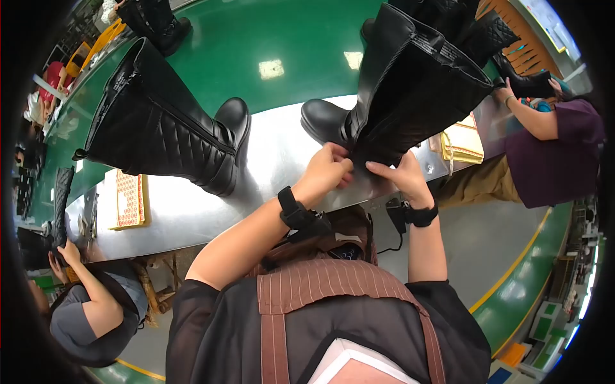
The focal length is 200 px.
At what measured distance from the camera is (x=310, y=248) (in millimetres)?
389

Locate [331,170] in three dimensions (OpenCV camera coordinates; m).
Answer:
(0.028, -0.026, 0.279)

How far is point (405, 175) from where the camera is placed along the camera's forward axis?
0.301 m

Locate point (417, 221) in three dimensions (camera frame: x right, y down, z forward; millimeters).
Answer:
(191, 59, 316)

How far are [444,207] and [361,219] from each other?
708 mm

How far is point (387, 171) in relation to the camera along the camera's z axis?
1.029 feet

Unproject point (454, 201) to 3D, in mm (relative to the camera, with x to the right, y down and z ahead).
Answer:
(754, 69, 842)

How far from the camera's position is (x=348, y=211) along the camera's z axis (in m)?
0.534

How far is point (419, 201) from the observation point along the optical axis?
11.85 inches

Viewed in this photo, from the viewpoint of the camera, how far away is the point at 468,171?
704 mm

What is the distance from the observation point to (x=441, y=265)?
309mm

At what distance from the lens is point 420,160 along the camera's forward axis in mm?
412

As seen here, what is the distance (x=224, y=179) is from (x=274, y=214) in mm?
120

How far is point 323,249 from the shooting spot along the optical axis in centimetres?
39.1
